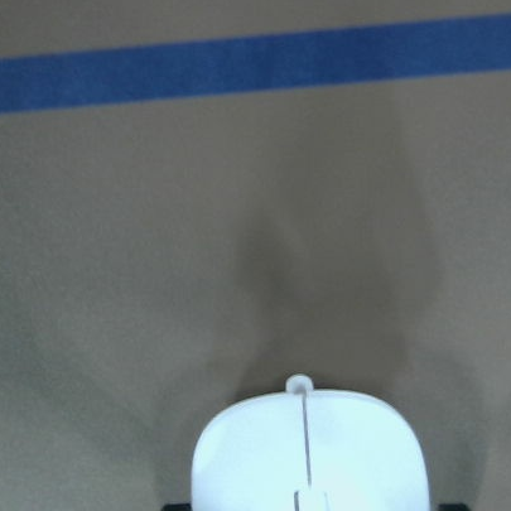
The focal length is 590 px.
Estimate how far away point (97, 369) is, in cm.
14.0
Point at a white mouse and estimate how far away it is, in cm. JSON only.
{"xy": [303, 448], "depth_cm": 13.2}
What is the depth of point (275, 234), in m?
0.123
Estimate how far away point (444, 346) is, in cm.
14.0
